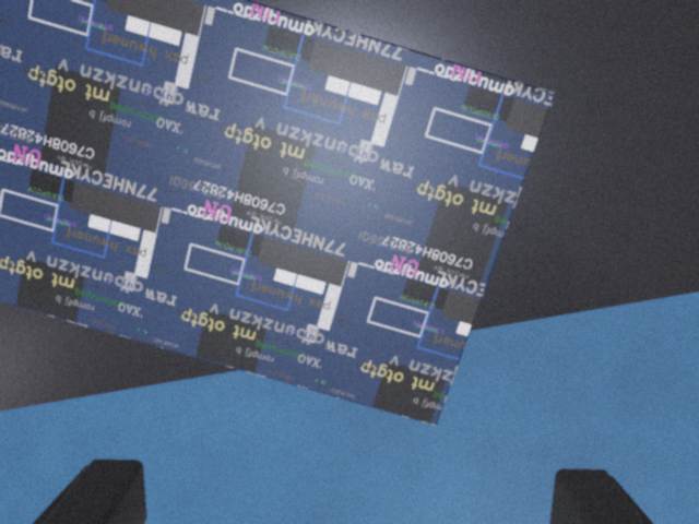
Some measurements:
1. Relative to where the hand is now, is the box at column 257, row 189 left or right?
left
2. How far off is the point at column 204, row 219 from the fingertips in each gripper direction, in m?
0.053 m left / 0.028 m up / 0.118 m forward
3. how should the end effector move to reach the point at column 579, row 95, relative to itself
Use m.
0.085 m right / 0.072 m up / 0.141 m forward
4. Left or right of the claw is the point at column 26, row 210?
left
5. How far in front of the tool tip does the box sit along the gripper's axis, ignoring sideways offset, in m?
0.117 m
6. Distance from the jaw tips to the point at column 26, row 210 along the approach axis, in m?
0.119 m
